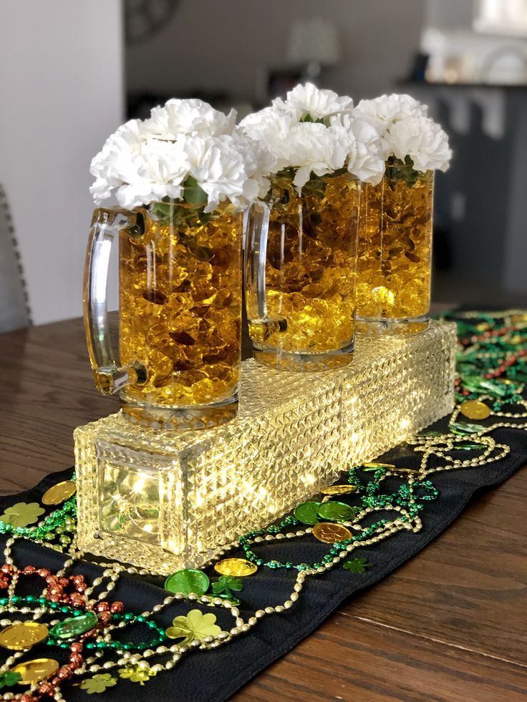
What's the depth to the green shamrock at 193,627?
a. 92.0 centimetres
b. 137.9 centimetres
a.
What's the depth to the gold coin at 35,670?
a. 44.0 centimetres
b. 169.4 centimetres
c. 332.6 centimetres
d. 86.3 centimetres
d.
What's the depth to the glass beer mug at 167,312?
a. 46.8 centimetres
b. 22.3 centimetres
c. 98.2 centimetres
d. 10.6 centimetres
c.
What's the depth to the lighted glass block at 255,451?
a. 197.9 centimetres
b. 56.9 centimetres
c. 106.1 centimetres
c.
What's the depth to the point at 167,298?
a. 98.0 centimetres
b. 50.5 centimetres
a.
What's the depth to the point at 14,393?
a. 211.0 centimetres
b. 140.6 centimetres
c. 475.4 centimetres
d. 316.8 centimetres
b.
